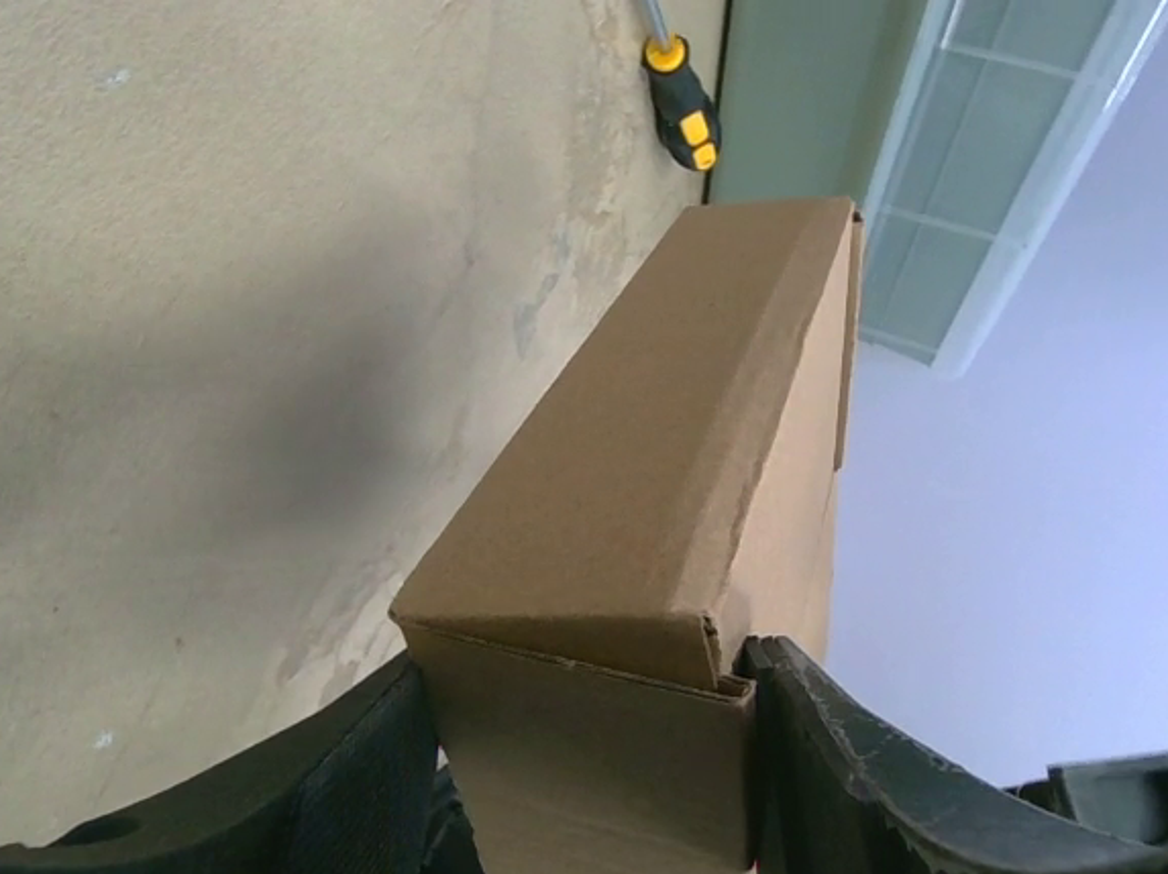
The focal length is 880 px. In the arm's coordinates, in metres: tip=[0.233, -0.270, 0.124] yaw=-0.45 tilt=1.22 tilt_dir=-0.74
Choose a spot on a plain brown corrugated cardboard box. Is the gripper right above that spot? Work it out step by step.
Plain brown corrugated cardboard box: pixel (634, 544)
Where the gripper would land: (45, 428)
Error right in the image ≈ 0.005 m
Error up in the image ≈ 0.033 m (as if seen from straight overhead; perspective puts the point's pixel below the landing spot)
Image right, in the arm's axes = (cos(yaw), sin(yaw)) = (cos(-0.45), sin(-0.45)) = (0.900, -0.435)
Image up, in the arm's axes = (-sin(yaw), cos(yaw)) = (0.435, 0.900)
Move = error right × image right + error up × image up = 0.005 × (0.900, -0.435) + 0.033 × (0.435, 0.900) = (0.019, 0.028) m
Goal = tip + move = (0.233, -0.270) + (0.019, 0.028) = (0.252, -0.242) m
Length of the move = √(0.019² + 0.028²) = 0.034 m
Lined up (within 0.02 m)? 0.034 ≥ 0.02, so no
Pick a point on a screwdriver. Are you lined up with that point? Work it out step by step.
Screwdriver: pixel (689, 127)
Where the gripper would land: (45, 428)
Error right in the image ≈ 0.300 m
Error up in the image ≈ -0.159 m (as if seen from straight overhead; perspective puts the point's pixel above the landing spot)
Image right, in the arm's axes = (cos(yaw), sin(yaw)) = (cos(-0.45), sin(-0.45)) = (0.900, -0.435)
Image up, in the arm's axes = (-sin(yaw), cos(yaw)) = (0.435, 0.900)
Move = error right × image right + error up × image up = 0.300 × (0.900, -0.435) + (-0.159) × (0.435, 0.900) = (0.201, -0.274) m
Goal = tip + move = (0.233, -0.270) + (0.201, -0.274) = (0.434, -0.544) m
Length of the move = √(0.201² + (-0.274)²) = 0.340 m
Lined up (within 0.02 m)? 0.340 ≥ 0.02, so no
